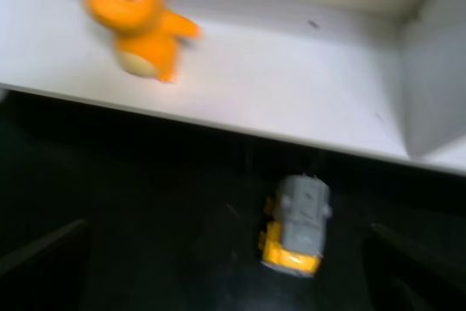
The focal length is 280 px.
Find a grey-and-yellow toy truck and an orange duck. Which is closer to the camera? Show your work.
Grey-and-yellow toy truck: pixel (296, 226), depth ≈ 27.4 cm
Orange duck: pixel (135, 30), depth ≈ 23.5 cm
Depths: 23.5 < 27.4
Closer: orange duck
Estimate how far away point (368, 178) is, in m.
0.370
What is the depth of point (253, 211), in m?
0.349
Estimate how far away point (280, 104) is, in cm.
29.5
